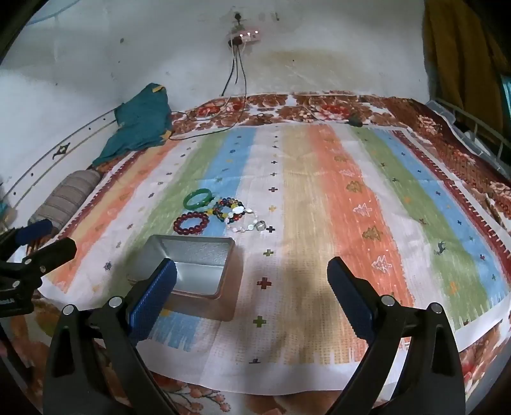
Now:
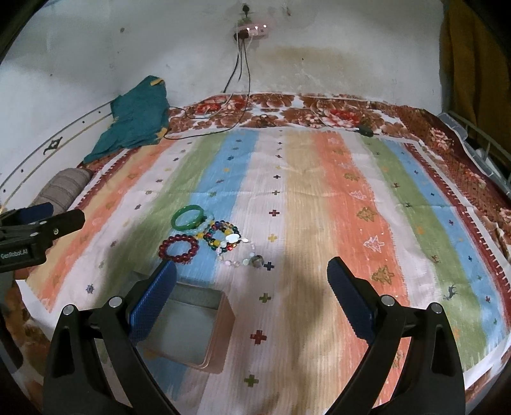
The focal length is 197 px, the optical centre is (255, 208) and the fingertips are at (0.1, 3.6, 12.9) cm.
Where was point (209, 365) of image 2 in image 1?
[221, 301]
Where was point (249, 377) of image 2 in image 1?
[257, 318]
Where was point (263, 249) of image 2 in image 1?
[265, 217]
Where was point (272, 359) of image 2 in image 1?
[278, 303]
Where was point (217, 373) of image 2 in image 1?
[228, 320]
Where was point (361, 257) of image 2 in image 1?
[351, 220]
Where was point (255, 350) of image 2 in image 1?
[262, 294]
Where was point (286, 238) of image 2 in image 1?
[284, 208]
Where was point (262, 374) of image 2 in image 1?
[269, 316]
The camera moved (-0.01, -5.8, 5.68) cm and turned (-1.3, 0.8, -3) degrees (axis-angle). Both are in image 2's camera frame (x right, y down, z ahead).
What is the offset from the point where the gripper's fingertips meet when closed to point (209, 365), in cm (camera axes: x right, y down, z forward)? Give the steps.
In image 1: (221, 301)
Lens distortion: too large to triangulate
Depth ≈ 14.4 cm
Right of the camera ≈ -4.5 cm
Down from the camera ≈ 15.5 cm
Offset = (right, down, depth) - fingertips = (-4.5, 15.5, 14.4) - (0.1, 3.6, 12.9) = (-4.6, 11.9, 1.5) cm
Between the fingers? no
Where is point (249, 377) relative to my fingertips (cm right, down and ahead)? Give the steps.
In image 1: (257, 318)
Lens distortion: too large to triangulate
Depth ≈ 16.6 cm
Right of the camera ≈ -0.7 cm
Down from the camera ≈ 19.6 cm
Offset = (right, down, depth) - fingertips = (-0.7, 19.6, 16.6) - (0.1, 3.6, 12.9) = (-0.8, 16.0, 3.7) cm
Between the fingers? no
